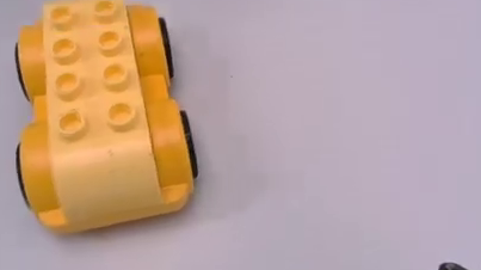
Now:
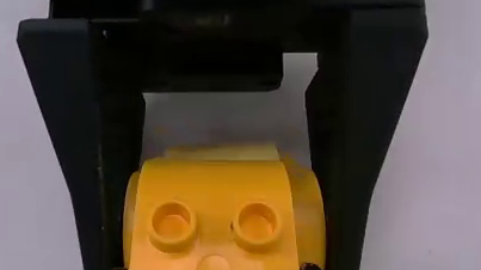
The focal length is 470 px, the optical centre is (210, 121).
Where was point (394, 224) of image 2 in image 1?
[214, 52]
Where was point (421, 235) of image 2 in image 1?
[234, 56]
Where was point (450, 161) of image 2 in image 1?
[252, 5]
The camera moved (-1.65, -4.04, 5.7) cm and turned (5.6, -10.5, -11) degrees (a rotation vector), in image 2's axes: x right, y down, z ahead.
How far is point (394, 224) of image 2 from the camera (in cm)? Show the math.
Match in image 1: (214, 52)
Lens distortion: small
Without the rotation = (214, 52) rotated by (-5.6, 10.5, 11) degrees = (309, 108)
Shift in y = 108 - 224 = -116 px
Pixels from centre = 108 - 121 = -13 px
Depth = (focal length * move down - pixels from centre * move ahead) / shift = (470 * (-4.04) - (-13) * 5.7) / (-116) = (-1898.8 - (-74.1)) / (-116) = -1824.7 / (-116) = 15.7 cm
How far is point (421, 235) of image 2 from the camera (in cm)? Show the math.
Match in image 1: (234, 56)
Lens distortion: small
Without the rotation = (234, 56) rotated by (-5.6, 10.5, 11) degrees = (329, 115)
Shift in y = 115 - 235 = -120 px
Pixels from centre = 115 - 121 = -6 px
Depth = (focal length * move down - pixels from centre * move ahead) / shift = (470 * (-4.04) - (-6) * 5.7) / (-120) = (-1898.8 - (-34.2)) / (-120) = -1864.6 / (-120) = 15.5 cm
